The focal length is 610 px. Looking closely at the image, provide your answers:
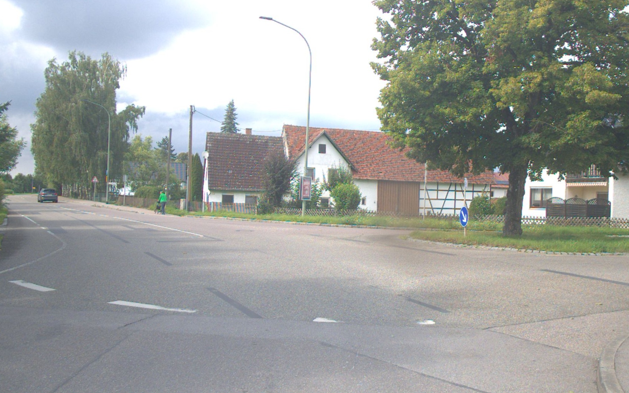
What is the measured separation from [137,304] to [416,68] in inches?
485

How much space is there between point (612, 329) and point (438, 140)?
15.4 metres

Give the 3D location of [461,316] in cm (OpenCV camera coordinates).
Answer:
(185, 144, 765)

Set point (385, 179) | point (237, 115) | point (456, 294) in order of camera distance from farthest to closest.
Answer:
point (237, 115) → point (385, 179) → point (456, 294)

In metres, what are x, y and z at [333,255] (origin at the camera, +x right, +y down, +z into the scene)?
(0.47, 1.36, 14.73)

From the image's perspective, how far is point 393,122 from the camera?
63.7 ft

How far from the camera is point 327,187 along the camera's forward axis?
46.0 meters

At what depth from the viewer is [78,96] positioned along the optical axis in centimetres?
7721

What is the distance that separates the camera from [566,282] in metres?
10.7

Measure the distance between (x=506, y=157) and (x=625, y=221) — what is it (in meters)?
17.3

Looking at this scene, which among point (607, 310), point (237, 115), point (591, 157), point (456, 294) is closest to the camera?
point (607, 310)

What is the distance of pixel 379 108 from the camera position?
68.9 feet

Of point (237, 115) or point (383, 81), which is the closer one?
point (383, 81)

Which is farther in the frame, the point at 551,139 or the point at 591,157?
the point at 591,157

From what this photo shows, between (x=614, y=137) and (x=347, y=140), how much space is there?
40107 millimetres

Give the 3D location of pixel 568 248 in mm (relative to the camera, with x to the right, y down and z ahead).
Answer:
(7015, 1375, 16663)

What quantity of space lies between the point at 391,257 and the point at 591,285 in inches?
203

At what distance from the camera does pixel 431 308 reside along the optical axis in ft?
26.7

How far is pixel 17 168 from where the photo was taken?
46752 millimetres

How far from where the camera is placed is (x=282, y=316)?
7693 mm

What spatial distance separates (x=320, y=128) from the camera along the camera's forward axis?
6117cm

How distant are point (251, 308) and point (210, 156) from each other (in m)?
49.5
